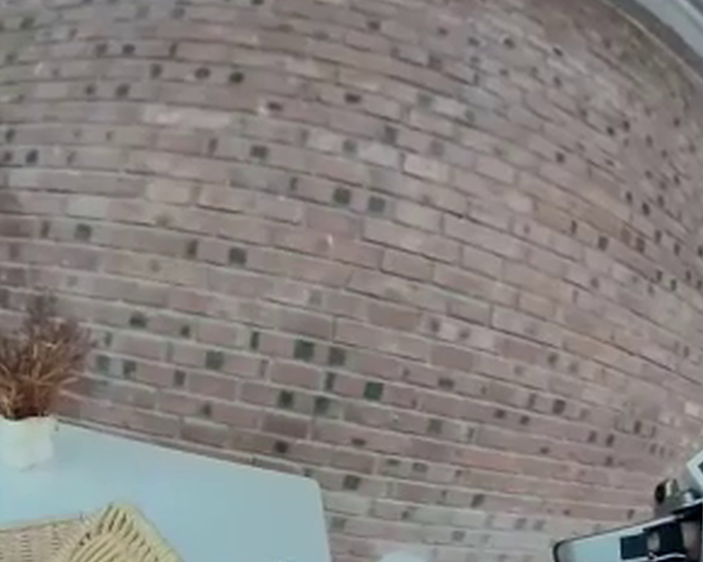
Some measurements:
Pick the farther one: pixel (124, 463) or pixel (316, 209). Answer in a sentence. Pixel (316, 209) is further away.
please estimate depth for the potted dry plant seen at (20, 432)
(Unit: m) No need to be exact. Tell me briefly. Close to 0.35 meters.
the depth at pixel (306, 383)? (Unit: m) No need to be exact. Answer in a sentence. It's about 0.79 meters away.
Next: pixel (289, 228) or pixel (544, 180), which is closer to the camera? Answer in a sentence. It looks like pixel (289, 228) is nearer.
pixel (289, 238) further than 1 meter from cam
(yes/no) no
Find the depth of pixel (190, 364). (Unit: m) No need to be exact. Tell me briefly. About 0.74 meters.
